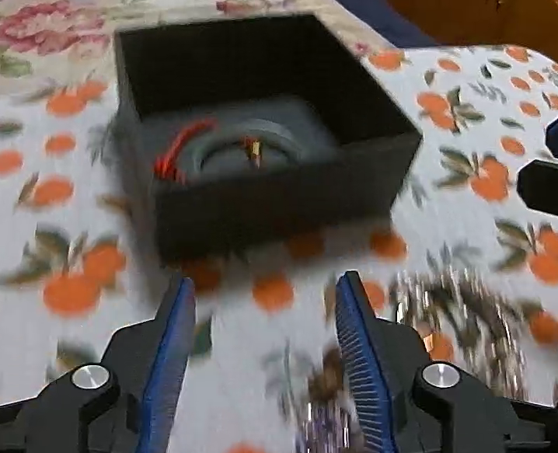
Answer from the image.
Is the spot at (x=541, y=273) more remote from the camera than the spot at (x=484, y=360)?
(A) Yes
(B) No
A
The spot at (x=405, y=294): more than 0.4 m from the lens or not?
(A) Yes
(B) No
B
How far apart are the spot at (x=469, y=111) and the spot at (x=260, y=349) in real space, point to point?
(A) 0.14 m
(B) 0.08 m
(C) 0.25 m
(D) 0.05 m
C
I want the one farther from the camera, the spot at (x=469, y=111) or the spot at (x=261, y=181).
(A) the spot at (x=261, y=181)
(B) the spot at (x=469, y=111)
B
how far away is the spot at (x=103, y=281) from the spot at (x=261, y=181)
(A) 0.09 m
(B) 0.34 m
(C) 0.04 m
(D) 0.17 m
A
What's the depth to the spot at (x=103, y=281)?
(A) 0.21 m
(B) 0.35 m
(C) 0.58 m
A
